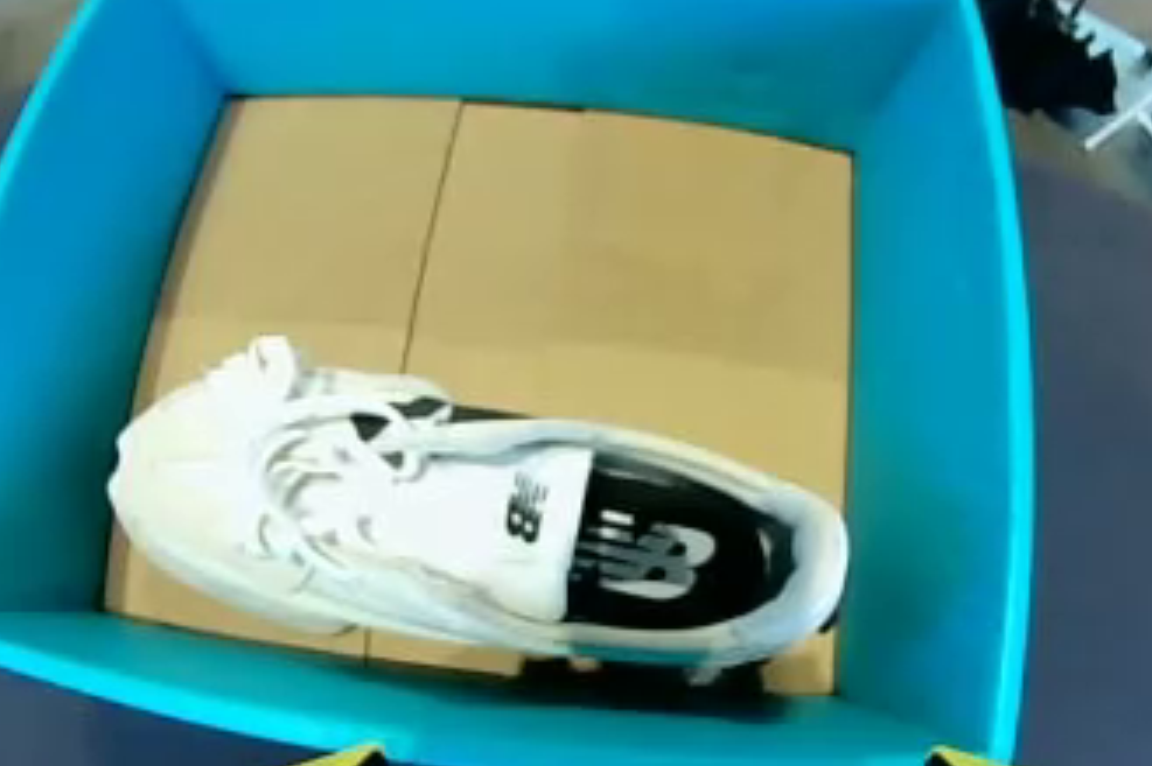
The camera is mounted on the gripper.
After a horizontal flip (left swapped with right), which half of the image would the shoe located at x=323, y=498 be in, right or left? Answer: right
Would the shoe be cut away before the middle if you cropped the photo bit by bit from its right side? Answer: no
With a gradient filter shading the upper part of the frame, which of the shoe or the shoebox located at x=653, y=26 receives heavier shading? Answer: the shoebox
